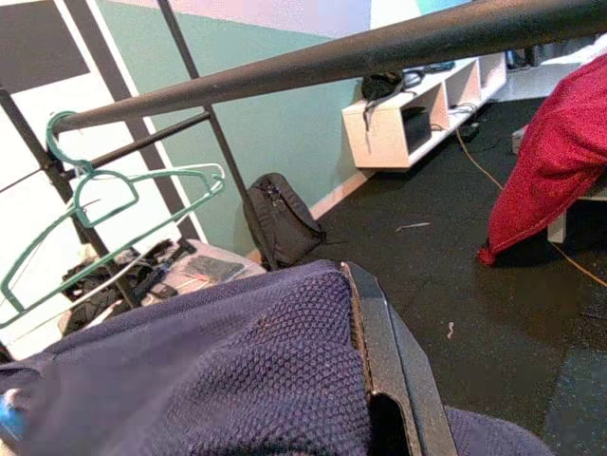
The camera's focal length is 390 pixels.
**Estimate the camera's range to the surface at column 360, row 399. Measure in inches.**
2.5

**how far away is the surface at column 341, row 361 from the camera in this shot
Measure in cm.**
6.7

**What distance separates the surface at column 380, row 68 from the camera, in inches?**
6.5

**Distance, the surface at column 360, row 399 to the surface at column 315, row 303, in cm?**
2.0

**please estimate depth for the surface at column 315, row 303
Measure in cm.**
7.7

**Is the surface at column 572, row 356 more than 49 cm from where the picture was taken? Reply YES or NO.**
YES.

